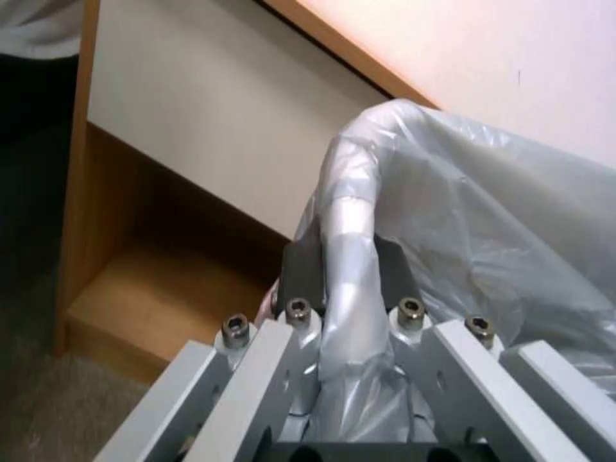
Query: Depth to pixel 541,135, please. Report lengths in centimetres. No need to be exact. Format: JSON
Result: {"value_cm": 62}
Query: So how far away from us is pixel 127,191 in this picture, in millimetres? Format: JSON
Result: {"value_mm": 455}
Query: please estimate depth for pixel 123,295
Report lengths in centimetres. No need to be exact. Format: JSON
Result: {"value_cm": 45}
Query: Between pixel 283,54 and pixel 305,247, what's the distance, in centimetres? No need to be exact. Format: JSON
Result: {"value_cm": 19}
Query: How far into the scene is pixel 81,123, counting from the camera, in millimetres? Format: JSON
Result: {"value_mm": 308}
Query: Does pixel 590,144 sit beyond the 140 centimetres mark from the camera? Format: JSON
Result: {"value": false}
